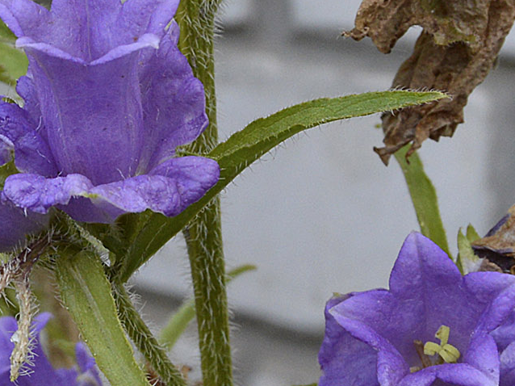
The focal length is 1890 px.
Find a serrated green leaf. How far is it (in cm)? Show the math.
Location: (261, 147)
Opposite edges: (121, 260), (436, 90)
Span in pixels = √((436 - 121)² + (260 - 90)²) = 358 px
Physical span ≈ 5.7 cm
Distance from the camera = focal length × physical span / span in pixels = 1890 × 5.7 / 358 = 30.1 cm
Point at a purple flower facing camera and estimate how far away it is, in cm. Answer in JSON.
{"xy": [432, 346], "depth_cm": 32.8}
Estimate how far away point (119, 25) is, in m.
0.297
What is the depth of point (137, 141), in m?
0.302
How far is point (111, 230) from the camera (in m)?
0.309
